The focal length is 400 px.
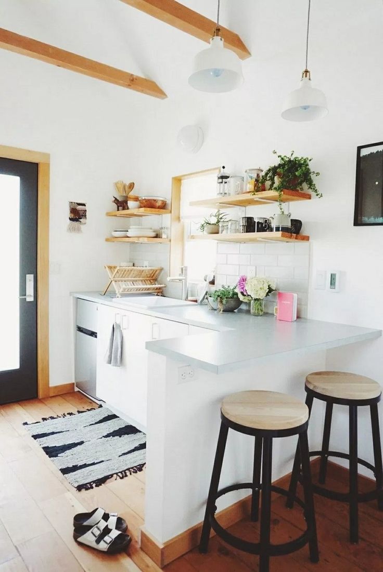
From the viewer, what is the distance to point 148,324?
9.61ft

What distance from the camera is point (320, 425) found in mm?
2605

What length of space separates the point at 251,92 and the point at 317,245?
130 centimetres

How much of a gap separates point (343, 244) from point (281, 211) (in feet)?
1.46

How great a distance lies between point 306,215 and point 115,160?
229 centimetres

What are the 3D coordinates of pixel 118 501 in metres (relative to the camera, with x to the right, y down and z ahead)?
(-0.40, 1.19, 2.23)

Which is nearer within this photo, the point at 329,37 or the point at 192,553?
the point at 192,553

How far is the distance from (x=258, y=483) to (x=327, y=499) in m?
0.57

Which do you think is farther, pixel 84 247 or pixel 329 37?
pixel 84 247

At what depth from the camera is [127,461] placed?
2662 mm

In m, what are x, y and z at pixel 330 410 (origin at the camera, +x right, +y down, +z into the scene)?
(0.79, 0.71, 2.29)

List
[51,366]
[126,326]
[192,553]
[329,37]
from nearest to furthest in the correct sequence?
[192,553], [329,37], [126,326], [51,366]

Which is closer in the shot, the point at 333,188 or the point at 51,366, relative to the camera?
the point at 333,188

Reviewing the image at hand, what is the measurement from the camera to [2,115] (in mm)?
3391

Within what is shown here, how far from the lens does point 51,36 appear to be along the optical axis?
3365 millimetres

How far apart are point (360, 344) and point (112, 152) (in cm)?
303

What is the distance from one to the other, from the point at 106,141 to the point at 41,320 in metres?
1.90

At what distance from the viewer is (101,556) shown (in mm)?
1813

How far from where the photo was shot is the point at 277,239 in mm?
2600

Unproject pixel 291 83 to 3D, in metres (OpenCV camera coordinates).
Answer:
(0.68, -1.39, 2.76)

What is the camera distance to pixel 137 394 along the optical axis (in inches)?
119

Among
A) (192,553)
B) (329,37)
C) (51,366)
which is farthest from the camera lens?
(51,366)

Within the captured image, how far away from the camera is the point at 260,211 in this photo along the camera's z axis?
3.01 metres
